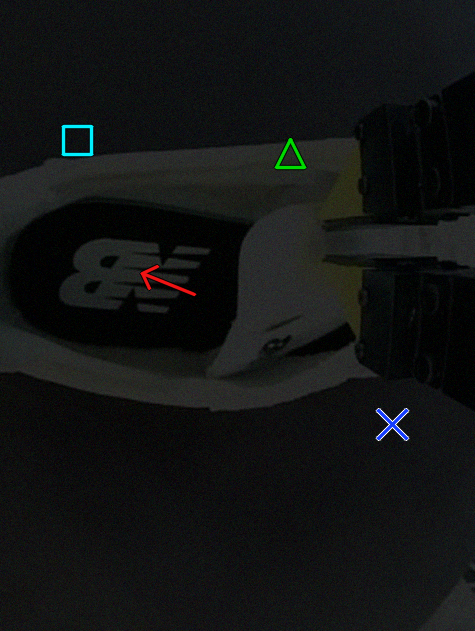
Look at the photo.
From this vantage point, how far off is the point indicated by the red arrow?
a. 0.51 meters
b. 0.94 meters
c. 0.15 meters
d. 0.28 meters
c.
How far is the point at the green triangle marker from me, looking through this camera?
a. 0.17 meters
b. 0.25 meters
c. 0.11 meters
c.
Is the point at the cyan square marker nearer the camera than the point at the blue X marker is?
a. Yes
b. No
a.
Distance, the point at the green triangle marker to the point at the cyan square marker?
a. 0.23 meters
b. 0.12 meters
b.
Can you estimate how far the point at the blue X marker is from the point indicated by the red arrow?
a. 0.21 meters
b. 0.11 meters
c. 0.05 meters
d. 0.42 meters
a.
